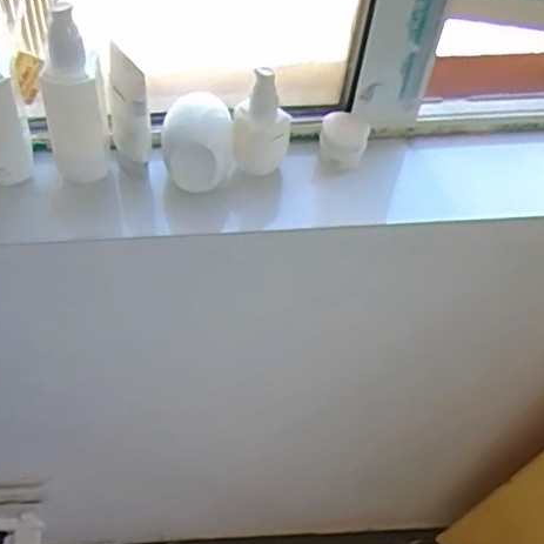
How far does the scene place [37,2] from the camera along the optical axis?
67.91 inches

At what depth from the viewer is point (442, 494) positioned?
3.582 ft

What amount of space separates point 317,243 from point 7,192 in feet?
0.844

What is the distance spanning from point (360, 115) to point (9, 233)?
30.8cm

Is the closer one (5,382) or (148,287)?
(148,287)

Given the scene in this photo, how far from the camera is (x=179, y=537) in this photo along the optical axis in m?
1.239

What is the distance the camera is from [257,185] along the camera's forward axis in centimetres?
61.1

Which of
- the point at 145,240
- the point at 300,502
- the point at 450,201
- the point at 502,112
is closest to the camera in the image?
the point at 145,240

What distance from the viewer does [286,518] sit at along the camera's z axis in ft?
3.973

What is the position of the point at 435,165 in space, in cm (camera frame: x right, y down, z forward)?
(15.4, -10.3, 67.9)

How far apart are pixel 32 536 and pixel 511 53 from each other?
889 millimetres

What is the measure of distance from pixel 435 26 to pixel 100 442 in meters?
0.659

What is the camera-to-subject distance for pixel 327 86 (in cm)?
66.2

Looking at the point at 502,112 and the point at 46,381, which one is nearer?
the point at 502,112

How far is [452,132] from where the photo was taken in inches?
25.59

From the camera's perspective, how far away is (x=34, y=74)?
525 millimetres

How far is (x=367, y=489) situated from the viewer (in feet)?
3.517

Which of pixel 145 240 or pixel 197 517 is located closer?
pixel 145 240

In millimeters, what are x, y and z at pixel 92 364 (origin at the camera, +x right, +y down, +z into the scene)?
(-205, 104, 803)

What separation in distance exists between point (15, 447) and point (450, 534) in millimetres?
704

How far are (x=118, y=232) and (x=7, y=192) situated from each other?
9.8 cm

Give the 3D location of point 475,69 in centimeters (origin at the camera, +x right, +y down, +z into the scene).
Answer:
(21.9, -21.9, 76.6)

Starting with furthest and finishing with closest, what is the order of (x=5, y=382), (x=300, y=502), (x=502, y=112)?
(x=300, y=502) → (x=5, y=382) → (x=502, y=112)
